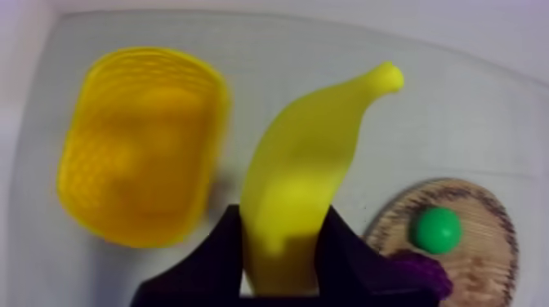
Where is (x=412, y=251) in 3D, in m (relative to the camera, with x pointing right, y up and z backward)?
(0.205, -0.141, -0.420)

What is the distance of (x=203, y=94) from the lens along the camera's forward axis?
0.415 meters

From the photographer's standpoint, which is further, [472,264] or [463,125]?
[463,125]

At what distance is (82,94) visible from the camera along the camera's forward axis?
13.06 inches

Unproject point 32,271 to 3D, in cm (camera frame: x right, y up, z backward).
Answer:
(-41.5, -19.9, -39.8)

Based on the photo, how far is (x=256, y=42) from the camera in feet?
1.558

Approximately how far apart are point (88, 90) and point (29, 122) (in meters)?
0.230

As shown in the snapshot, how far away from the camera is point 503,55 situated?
45.3 cm

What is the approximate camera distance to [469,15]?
388 mm

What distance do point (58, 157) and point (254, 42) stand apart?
1.224 feet

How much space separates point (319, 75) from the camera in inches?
18.49

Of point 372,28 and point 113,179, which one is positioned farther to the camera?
point 372,28

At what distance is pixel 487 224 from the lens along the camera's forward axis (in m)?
0.431

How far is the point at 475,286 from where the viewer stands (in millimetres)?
417

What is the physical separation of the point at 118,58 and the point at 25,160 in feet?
0.938

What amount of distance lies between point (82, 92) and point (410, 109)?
47.2 centimetres

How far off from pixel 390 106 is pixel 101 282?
0.526 metres

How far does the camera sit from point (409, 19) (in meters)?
0.438

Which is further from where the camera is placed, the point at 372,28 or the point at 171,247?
the point at 372,28

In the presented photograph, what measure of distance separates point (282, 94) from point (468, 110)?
0.328m

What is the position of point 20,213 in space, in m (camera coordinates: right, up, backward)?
(-0.441, -0.100, -0.413)
